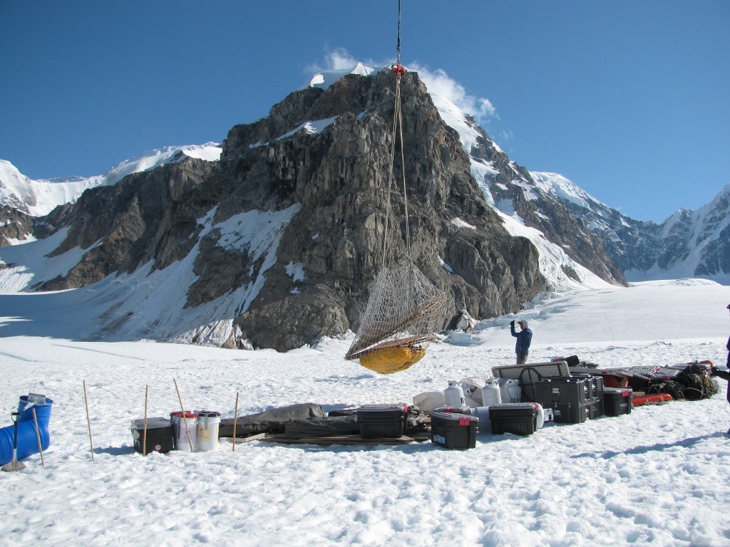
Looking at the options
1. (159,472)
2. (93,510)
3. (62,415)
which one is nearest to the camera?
(93,510)

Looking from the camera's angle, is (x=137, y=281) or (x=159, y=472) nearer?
(x=159, y=472)

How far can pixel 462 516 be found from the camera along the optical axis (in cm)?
446

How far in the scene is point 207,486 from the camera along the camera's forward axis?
18.1 ft

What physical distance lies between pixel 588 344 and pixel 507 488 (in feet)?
63.8

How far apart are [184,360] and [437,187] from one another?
31644 mm

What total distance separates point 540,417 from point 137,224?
7349cm

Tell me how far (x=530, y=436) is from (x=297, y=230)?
32291mm

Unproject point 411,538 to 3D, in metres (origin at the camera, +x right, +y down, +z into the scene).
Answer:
(0.37, 2.10, 4.03)

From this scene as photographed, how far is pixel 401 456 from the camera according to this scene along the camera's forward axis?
6.67 m

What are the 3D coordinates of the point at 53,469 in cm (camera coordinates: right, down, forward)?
(-378, 237, 617)

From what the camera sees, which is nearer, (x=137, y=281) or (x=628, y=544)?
(x=628, y=544)

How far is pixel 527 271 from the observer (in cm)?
4947

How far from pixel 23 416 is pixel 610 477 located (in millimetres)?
7220

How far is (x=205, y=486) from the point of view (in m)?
5.55

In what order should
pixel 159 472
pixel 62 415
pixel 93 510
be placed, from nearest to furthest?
1. pixel 93 510
2. pixel 159 472
3. pixel 62 415

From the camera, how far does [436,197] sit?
46.9 meters

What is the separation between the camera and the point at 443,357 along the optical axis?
2031 cm

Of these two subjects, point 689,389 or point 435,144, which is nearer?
point 689,389

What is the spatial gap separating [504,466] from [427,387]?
7.37 m

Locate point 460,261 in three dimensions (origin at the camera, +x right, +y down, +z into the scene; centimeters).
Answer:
(827, -108, 4384)

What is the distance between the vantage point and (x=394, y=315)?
1284 cm

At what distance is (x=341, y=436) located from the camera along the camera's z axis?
7820 millimetres
